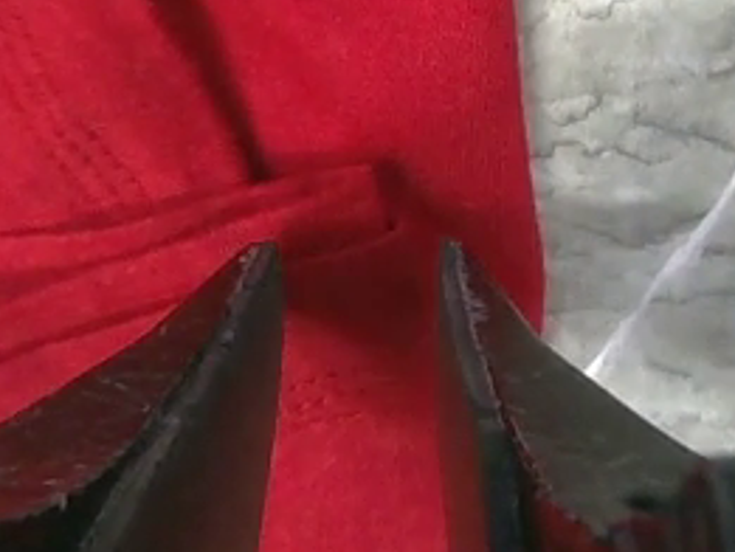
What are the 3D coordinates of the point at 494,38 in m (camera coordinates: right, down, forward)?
(0.016, -0.031, 0.141)

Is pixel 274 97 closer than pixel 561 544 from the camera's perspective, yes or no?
No

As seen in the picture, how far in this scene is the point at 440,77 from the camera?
14.4 centimetres

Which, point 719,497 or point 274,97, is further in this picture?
point 274,97

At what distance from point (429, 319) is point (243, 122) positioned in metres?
0.039

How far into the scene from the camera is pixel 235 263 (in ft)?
0.460

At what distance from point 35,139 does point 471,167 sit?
6.2cm

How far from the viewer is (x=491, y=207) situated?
153 mm

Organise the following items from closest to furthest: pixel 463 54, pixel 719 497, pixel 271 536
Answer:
1. pixel 719 497
2. pixel 463 54
3. pixel 271 536

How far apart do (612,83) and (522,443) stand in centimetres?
7.4

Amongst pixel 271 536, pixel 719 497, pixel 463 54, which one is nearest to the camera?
pixel 719 497

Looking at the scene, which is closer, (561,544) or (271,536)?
(561,544)

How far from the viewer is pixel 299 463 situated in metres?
0.175

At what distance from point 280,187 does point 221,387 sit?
0.056 meters

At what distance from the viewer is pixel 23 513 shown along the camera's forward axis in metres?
0.064

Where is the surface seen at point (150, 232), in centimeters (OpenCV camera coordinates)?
(-3.1, -0.6, 15.9)

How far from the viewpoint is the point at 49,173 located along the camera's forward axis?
0.521 feet

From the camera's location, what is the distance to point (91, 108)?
0.503 feet

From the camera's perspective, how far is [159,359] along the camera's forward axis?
0.343 ft

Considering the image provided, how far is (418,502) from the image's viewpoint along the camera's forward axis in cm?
17.7

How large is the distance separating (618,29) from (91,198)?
0.254ft

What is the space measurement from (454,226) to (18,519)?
99mm

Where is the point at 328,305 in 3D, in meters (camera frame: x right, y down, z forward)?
(-0.006, 0.004, 0.162)
